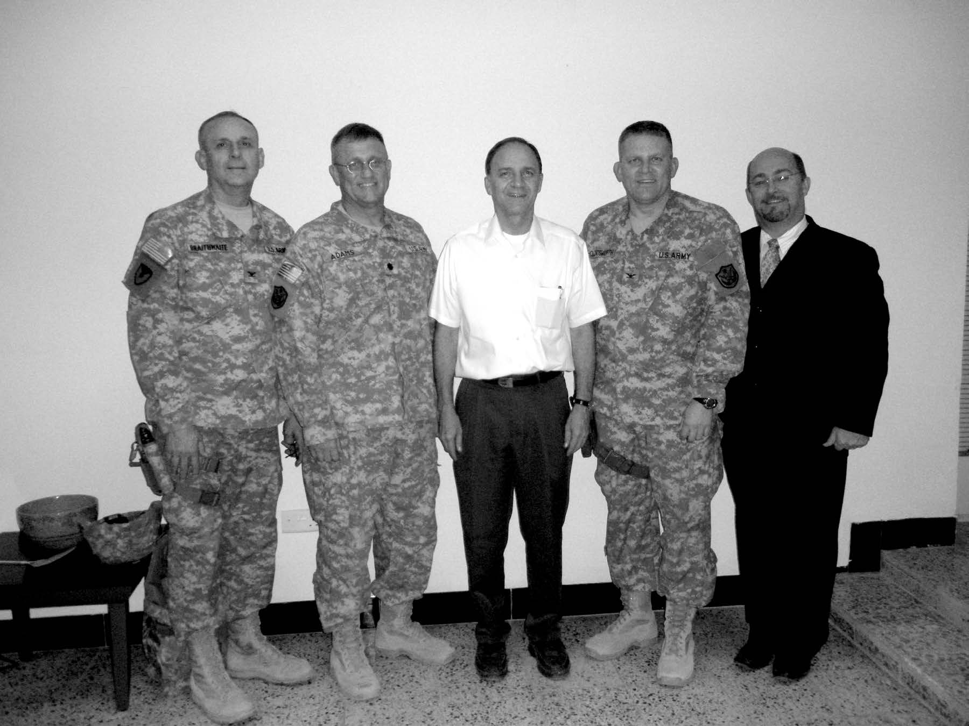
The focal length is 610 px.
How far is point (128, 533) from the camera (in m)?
2.078
